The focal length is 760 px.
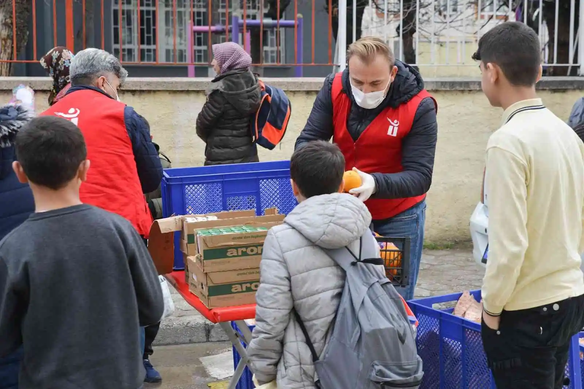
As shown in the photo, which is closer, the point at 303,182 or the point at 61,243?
the point at 61,243

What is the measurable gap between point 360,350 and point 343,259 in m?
0.30

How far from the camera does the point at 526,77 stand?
2.41m

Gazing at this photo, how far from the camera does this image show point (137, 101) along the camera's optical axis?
6320 mm

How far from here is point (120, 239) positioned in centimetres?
221

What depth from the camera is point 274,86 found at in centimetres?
657

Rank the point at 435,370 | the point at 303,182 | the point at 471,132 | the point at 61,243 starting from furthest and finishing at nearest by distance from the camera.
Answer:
the point at 471,132 > the point at 435,370 > the point at 303,182 > the point at 61,243

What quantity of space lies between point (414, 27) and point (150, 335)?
4.13 meters

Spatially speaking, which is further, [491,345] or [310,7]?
[310,7]

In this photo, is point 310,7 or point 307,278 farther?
point 310,7

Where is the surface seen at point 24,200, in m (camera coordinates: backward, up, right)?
(-2.58, -0.02, -0.91)

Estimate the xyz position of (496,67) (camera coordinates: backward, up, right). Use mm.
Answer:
(-2420, 407, 654)

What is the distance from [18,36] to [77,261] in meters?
6.34

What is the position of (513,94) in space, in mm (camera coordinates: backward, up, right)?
(-2430, 321, 712)

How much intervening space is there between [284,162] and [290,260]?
111 centimetres

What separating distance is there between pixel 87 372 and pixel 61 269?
0.32m

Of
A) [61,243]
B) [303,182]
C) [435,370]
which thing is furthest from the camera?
[435,370]

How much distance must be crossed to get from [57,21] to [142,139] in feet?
15.9

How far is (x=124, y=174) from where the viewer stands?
11.5 feet

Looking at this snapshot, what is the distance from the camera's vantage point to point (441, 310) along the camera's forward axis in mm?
3285

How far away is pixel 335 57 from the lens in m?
6.92

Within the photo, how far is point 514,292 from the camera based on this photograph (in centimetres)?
238

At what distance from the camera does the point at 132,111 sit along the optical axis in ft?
11.6
